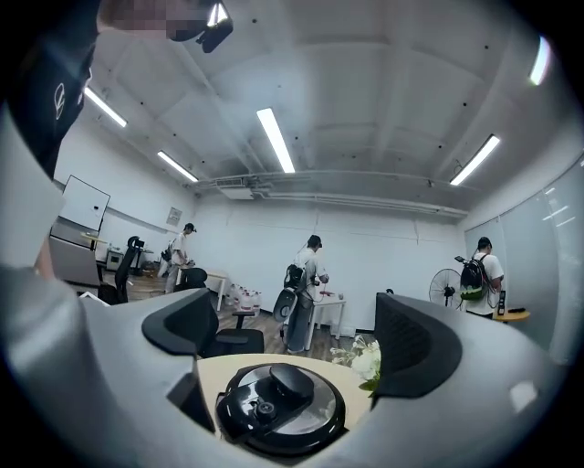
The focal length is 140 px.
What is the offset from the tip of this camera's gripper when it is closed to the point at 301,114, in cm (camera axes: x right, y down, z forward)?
(20.5, -213.4, 197.7)

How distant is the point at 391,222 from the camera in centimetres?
283.9

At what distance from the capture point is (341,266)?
9.354ft

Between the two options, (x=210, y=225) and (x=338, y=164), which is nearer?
(x=338, y=164)

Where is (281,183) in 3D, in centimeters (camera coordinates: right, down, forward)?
(-25.5, -126.8, 370.2)

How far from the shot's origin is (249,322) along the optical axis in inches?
93.57

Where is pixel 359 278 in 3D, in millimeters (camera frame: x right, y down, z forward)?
(1461, 1052, 2677)

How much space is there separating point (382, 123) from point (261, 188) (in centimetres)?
290.7

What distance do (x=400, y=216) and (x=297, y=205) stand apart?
8.616 ft

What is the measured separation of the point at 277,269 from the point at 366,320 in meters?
2.273

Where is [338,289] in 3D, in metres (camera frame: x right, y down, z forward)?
(1.011, 1.286, 2.719)

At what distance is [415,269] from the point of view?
7.791ft

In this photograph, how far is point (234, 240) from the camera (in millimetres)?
3758

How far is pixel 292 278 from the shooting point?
1.831m

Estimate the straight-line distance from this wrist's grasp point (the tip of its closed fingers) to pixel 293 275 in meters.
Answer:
1.822

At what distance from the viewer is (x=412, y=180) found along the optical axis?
8.736ft

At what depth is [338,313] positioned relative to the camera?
8.419ft

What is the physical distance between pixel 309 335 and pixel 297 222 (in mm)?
2429

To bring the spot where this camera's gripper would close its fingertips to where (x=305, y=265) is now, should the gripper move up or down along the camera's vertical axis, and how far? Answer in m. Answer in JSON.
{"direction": "down", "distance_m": 0.436}

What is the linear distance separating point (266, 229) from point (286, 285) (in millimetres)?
1999

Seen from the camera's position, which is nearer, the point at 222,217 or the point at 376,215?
the point at 376,215

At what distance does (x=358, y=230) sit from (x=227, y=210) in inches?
151.02

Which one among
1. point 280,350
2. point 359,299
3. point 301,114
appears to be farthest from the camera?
point 359,299

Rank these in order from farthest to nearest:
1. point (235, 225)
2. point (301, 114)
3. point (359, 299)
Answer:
point (235, 225)
point (359, 299)
point (301, 114)

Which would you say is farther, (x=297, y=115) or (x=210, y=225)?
(x=210, y=225)

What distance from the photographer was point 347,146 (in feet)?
8.488

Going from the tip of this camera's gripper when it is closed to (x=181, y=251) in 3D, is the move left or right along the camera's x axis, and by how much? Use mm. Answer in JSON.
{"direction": "left", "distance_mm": 2251}
